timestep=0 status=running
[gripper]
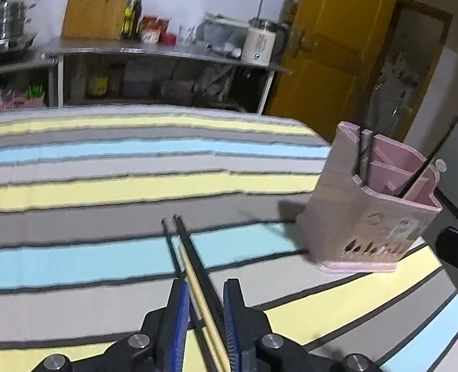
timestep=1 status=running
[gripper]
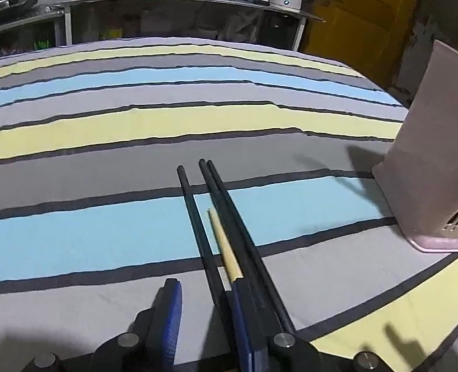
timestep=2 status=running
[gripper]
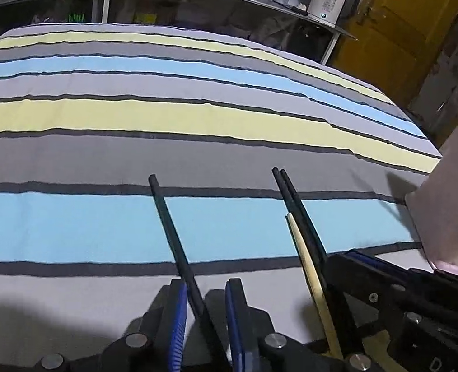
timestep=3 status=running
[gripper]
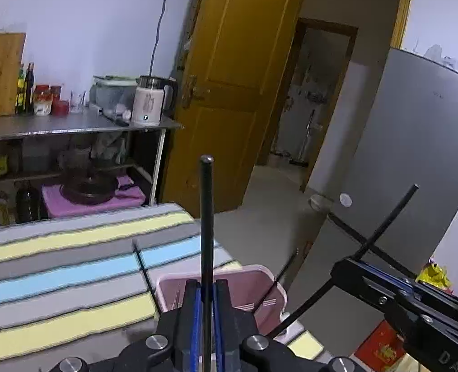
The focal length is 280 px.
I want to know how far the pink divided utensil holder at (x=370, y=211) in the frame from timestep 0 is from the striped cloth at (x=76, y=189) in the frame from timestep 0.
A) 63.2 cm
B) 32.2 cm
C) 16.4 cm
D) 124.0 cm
B

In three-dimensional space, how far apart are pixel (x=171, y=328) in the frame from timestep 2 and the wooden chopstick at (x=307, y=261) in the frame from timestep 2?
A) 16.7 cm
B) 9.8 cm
B

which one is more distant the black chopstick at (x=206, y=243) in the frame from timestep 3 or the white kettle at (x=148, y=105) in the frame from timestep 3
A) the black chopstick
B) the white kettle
B

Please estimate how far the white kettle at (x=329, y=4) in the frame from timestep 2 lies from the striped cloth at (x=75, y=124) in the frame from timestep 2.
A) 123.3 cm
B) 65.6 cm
A

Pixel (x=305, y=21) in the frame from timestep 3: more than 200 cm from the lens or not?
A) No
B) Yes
B

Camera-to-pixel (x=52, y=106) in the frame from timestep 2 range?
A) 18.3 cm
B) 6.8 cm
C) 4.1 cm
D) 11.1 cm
A

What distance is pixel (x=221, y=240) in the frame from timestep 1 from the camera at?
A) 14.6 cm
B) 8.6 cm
A

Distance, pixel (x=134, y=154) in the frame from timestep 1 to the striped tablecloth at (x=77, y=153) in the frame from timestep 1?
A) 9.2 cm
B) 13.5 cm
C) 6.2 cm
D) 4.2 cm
D

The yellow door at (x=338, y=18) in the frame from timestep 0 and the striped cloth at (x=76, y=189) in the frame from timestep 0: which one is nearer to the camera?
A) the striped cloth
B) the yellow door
A

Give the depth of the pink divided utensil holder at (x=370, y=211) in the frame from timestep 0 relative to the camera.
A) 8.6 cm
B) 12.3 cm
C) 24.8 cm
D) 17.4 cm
C

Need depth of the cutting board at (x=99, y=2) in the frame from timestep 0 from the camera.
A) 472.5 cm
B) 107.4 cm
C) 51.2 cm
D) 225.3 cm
B

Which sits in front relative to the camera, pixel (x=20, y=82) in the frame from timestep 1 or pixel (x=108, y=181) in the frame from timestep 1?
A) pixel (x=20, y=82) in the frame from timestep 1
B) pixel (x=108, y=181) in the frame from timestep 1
B

